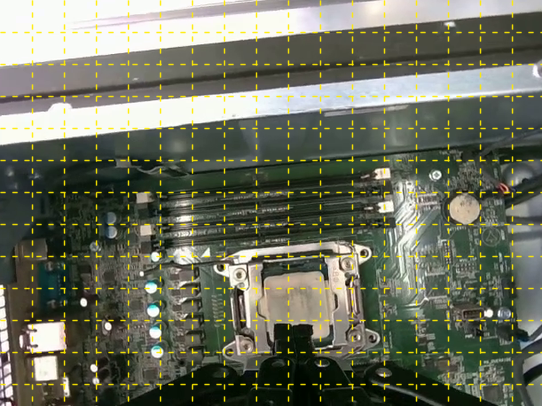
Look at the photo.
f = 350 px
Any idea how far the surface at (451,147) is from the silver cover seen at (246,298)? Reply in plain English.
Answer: Best guess: 16.4 cm.
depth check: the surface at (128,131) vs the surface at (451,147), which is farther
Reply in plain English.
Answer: Probably the surface at (451,147).
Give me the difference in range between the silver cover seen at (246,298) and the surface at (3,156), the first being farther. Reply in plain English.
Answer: I'd say 8.0 cm.
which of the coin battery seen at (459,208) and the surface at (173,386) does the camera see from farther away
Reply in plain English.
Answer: The coin battery seen at (459,208) is the farther one.
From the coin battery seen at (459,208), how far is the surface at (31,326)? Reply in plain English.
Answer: 27.0 cm or so.
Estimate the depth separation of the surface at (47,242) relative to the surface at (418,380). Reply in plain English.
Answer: Approximately 10.6 cm.
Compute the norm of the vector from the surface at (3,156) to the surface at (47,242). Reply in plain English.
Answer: My estimate is 8.0 cm.
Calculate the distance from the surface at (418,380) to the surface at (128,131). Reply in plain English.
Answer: My estimate is 10.6 cm.
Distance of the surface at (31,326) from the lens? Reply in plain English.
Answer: I'd say 20.1 cm.
